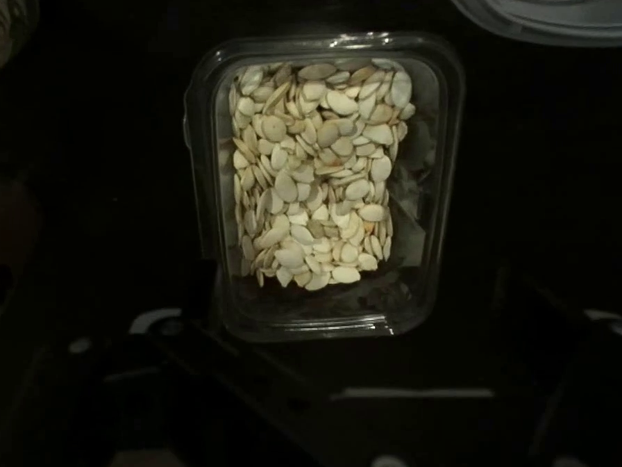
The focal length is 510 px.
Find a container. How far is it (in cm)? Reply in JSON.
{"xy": [381, 305], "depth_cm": 33.2}
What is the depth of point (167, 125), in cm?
32.2
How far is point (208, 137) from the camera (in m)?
0.26
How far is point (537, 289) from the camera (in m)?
0.14
